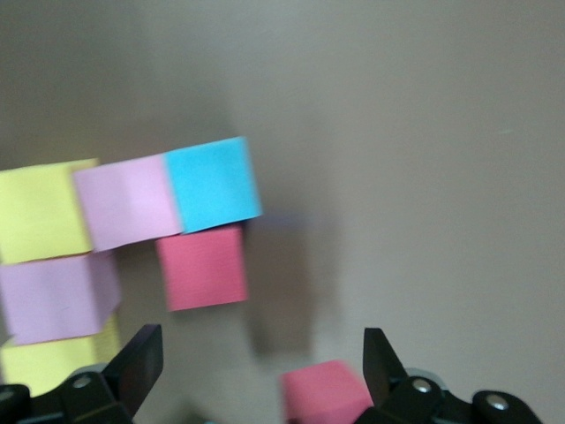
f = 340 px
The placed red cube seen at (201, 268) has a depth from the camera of 0.26 metres.
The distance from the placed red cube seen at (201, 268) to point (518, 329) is 0.38 metres.
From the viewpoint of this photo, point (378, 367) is 0.13 metres away.
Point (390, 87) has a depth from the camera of 0.32 metres.
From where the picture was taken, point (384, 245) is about 0.35 metres away.
